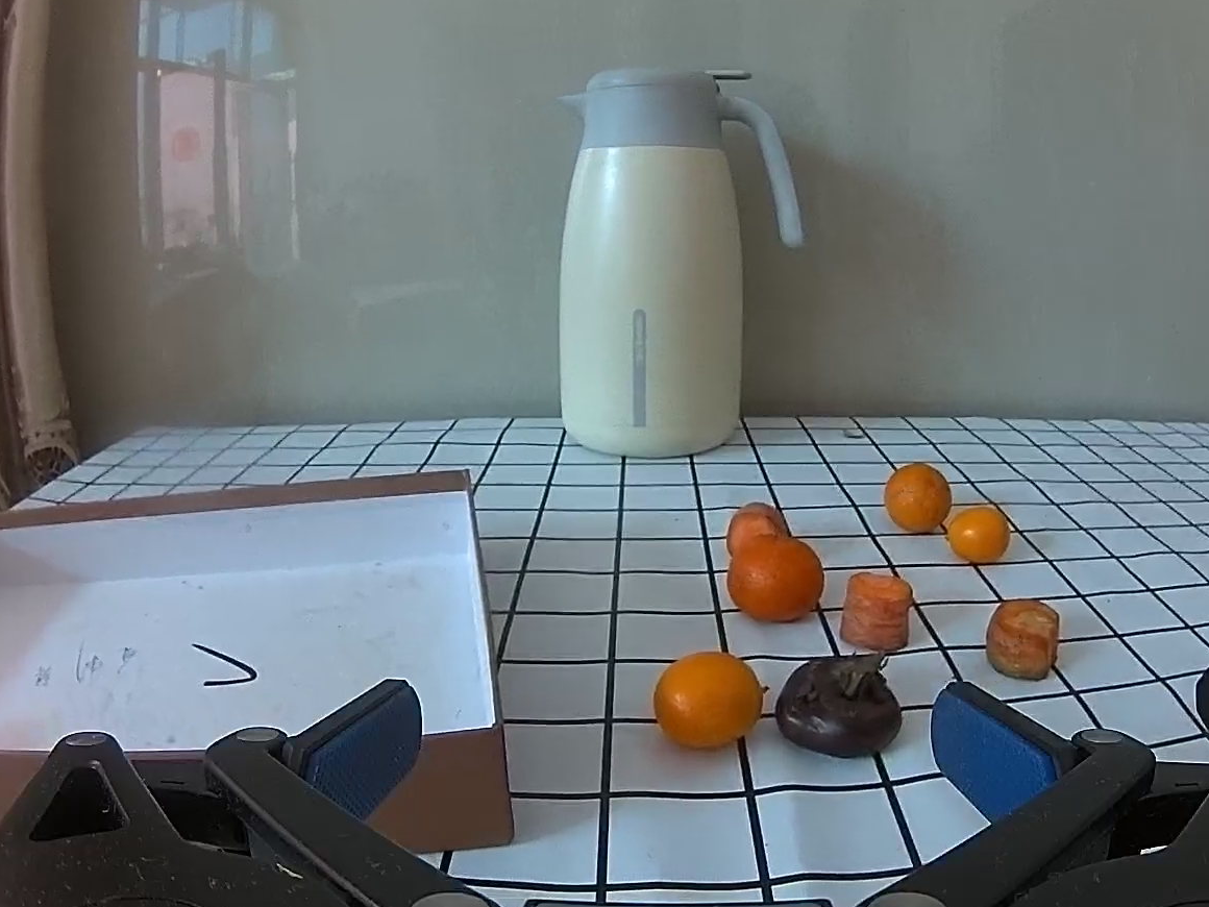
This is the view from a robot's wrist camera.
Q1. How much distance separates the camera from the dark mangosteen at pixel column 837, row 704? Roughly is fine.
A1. About 0.26m from the camera.

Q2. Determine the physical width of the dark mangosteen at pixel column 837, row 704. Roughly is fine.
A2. Probably around 0.04m.

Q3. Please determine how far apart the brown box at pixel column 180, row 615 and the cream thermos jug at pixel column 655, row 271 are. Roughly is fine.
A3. Straight line: 0.36m.

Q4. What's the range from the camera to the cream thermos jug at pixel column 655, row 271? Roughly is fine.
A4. Somewhere near 0.51m.

